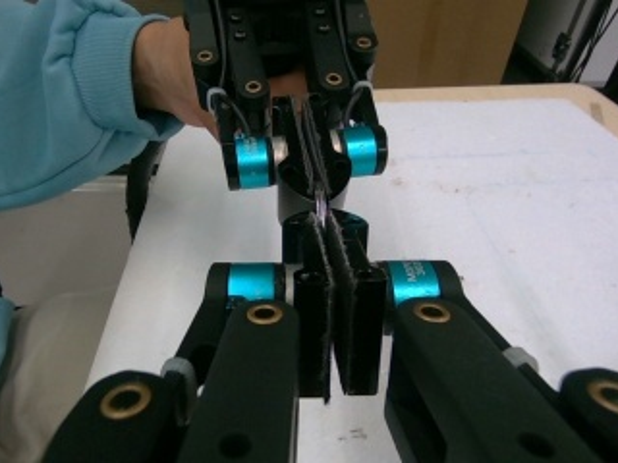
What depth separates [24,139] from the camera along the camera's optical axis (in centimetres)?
27.7

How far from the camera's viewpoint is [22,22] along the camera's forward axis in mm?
255

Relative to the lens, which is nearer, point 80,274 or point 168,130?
point 168,130

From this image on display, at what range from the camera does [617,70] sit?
4.097ft

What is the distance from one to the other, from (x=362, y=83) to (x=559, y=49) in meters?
2.237

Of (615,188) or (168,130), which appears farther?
(615,188)

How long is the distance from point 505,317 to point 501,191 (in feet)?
0.505

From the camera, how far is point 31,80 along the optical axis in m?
0.265

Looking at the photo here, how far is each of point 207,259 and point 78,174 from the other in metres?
0.115

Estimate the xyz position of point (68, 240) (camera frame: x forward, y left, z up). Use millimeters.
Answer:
(1286, 770, -28)

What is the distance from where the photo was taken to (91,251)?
1250 mm

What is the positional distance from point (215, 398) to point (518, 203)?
0.401m

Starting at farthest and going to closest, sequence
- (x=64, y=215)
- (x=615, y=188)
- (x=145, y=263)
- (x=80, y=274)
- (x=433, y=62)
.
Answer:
(x=433, y=62) > (x=64, y=215) > (x=80, y=274) > (x=615, y=188) > (x=145, y=263)

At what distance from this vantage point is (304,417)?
24.0 centimetres

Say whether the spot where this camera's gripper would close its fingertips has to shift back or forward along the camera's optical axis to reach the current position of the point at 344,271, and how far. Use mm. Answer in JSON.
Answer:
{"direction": "back", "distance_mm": 27}

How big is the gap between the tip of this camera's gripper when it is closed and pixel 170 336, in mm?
200

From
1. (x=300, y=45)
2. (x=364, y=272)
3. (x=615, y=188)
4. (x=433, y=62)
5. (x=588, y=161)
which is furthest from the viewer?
(x=433, y=62)

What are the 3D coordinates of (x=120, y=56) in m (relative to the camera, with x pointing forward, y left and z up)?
(0.251, 0.117, 0.108)

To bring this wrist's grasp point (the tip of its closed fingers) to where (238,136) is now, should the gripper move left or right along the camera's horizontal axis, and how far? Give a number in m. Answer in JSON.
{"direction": "left", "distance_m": 0.024}

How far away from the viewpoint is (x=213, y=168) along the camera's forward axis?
1.425 feet

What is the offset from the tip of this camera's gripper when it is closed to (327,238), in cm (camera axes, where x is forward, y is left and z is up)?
(-1.6, -0.4, 0.5)

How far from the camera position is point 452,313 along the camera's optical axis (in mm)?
72

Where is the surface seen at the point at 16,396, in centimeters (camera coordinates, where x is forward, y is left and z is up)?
(37.8, 27.9, -15.8)

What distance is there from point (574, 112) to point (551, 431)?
59.7 cm

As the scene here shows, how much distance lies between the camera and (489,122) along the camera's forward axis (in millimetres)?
515

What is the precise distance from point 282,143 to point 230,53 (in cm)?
5.5

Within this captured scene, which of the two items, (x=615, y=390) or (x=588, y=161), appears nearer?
(x=615, y=390)
